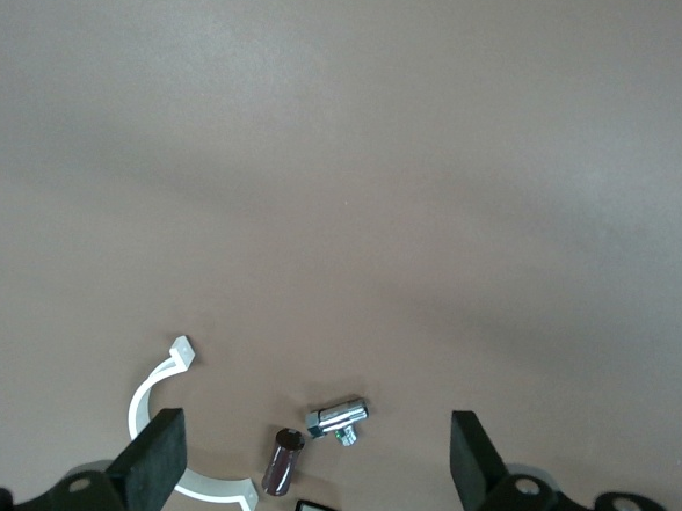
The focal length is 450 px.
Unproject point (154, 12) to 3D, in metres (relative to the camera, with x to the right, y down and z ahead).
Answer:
(-0.145, -0.190, 0.353)

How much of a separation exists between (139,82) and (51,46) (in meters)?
0.076

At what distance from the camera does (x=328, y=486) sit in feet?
1.523

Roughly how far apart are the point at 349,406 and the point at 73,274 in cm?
29.0

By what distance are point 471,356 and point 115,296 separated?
1.110ft

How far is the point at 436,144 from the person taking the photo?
35.9cm

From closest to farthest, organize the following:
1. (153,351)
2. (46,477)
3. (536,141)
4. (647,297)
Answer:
(536,141), (647,297), (153,351), (46,477)

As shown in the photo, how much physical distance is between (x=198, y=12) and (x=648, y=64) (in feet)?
1.115

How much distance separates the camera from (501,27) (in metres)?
0.331

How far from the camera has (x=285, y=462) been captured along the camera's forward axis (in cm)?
42.8

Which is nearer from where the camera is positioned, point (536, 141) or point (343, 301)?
point (536, 141)

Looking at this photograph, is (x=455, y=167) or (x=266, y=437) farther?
(x=266, y=437)

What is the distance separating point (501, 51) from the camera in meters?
0.335

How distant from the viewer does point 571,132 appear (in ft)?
1.135

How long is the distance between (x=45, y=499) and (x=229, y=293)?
0.313 meters

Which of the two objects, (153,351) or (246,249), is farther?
(153,351)

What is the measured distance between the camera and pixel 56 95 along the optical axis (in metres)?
0.379

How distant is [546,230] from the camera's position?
36.8 cm

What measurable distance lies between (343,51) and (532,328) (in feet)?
0.922

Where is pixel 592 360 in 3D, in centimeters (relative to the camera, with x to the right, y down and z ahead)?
(22.5, 9.5, 39.6)

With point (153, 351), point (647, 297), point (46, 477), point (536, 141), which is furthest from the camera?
point (46, 477)

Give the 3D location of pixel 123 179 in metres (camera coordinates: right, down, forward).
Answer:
(-0.190, -0.067, 0.394)

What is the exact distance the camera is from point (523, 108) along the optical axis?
345 millimetres
